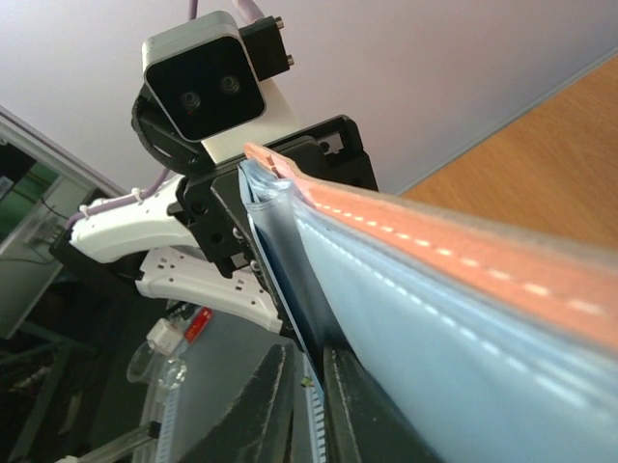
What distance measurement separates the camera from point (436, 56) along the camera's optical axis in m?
0.62

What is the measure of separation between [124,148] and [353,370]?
702 mm

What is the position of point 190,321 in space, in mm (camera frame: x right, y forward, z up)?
(-287, 942, -231)

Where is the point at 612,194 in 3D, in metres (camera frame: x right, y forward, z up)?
(0.376, 0.461, 0.042)

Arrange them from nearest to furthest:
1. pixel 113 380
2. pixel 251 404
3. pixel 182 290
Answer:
1. pixel 251 404
2. pixel 182 290
3. pixel 113 380

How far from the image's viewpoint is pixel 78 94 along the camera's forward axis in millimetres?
600

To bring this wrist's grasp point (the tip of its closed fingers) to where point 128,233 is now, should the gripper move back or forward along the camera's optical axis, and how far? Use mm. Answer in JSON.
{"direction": "forward", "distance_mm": 288}

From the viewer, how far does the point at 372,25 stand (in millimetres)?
580

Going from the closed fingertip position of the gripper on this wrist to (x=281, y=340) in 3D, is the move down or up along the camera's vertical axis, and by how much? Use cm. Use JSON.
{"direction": "down", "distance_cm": 17.1}

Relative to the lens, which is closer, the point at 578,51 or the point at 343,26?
the point at 343,26

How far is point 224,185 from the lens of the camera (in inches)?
6.93

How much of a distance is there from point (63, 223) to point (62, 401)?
3007 mm

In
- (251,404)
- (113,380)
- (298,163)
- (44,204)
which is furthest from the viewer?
(113,380)

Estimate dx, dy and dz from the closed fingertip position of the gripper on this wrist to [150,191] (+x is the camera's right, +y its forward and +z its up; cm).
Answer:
(-15.4, 27.8, 7.1)

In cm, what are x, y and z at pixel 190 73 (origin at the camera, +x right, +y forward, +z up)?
(-4.6, 15.2, 6.2)

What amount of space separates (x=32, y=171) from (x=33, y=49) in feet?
1.03

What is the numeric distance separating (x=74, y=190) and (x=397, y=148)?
2.228 feet

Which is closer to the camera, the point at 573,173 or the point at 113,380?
the point at 573,173

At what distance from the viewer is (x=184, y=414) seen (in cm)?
75.0

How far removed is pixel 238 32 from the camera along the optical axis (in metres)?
0.15

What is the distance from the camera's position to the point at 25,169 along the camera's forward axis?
2.401 ft

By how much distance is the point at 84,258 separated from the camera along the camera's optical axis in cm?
42.6

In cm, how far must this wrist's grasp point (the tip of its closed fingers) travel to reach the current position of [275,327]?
40.8

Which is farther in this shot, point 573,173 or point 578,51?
point 578,51

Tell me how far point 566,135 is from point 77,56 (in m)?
0.73

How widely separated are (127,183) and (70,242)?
1.083 feet

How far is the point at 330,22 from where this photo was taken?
57.2 centimetres
